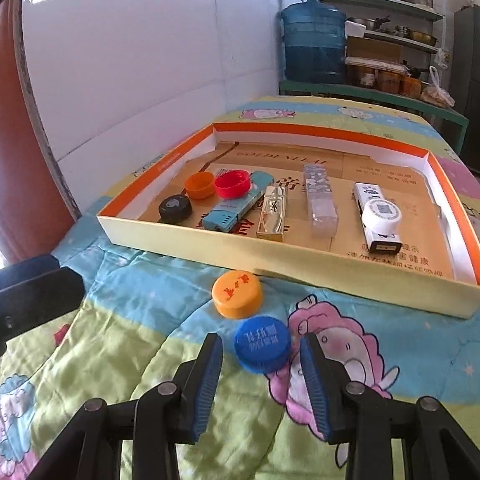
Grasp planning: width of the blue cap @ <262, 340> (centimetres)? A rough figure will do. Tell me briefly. Close to 3 centimeters.
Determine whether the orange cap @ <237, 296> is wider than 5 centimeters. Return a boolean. False
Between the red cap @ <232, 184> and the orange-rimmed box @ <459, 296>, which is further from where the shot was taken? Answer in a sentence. It would be the red cap.
